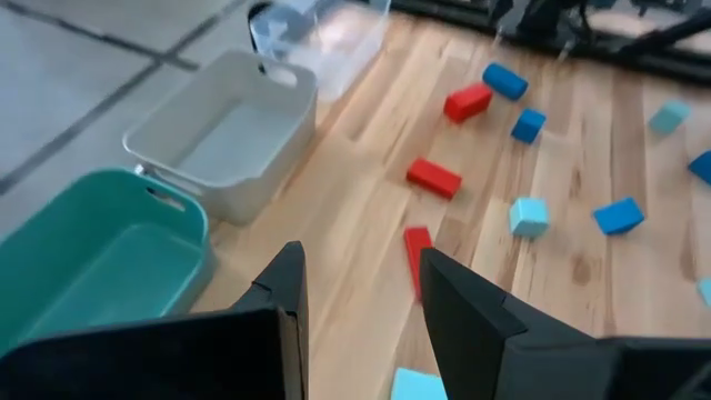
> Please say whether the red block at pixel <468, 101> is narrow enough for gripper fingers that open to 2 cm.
No.
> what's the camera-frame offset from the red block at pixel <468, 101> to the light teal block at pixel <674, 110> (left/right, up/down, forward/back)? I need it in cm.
right 27.9, down 1.1, forward 0.0
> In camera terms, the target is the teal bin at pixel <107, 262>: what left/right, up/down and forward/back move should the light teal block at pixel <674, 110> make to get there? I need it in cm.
left 67.7, down 18.4, back 12.3
